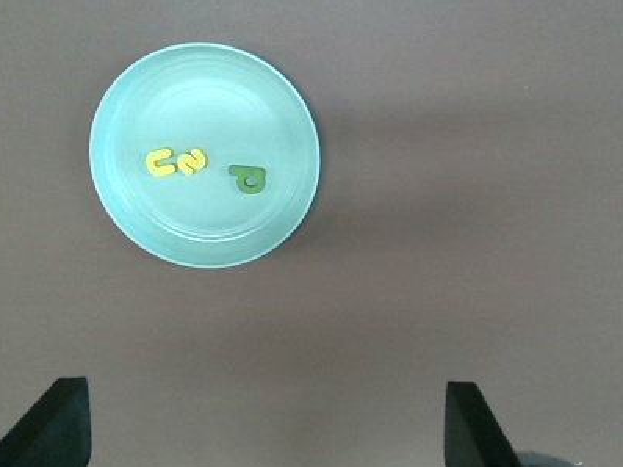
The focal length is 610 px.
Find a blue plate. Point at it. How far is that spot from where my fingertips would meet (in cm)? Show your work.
Where the fingertips would meet: pixel (274, 397), depth ≈ 16.4 cm
Blue plate: pixel (204, 138), depth ≈ 53.9 cm
Forward = object depth − fingertip depth = 53.9 − 16.4 = 37.5 cm
Right of the fingertips ≈ -8.7 cm
Down from the fingertips ≈ -9.3 cm
Total distance = √(forward² + right² + down²) = √(37.5² + (-8.7)² + (-9.3)²) = 39.6 cm
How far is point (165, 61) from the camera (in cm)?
51.5
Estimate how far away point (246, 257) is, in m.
0.547
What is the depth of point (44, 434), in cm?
12.3
